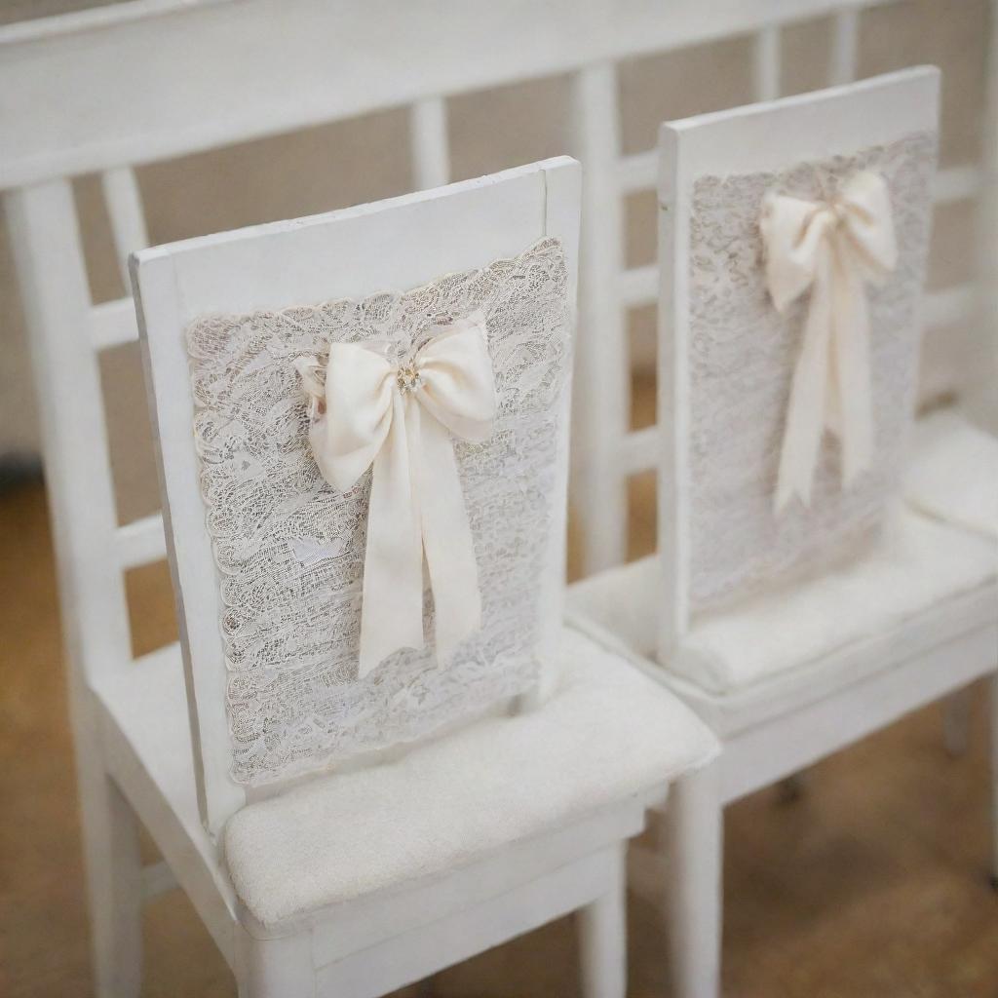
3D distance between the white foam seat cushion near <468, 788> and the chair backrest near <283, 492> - 0.30 metres.
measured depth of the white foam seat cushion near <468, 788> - 1.65 metres.
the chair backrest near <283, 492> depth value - 1.51 metres.
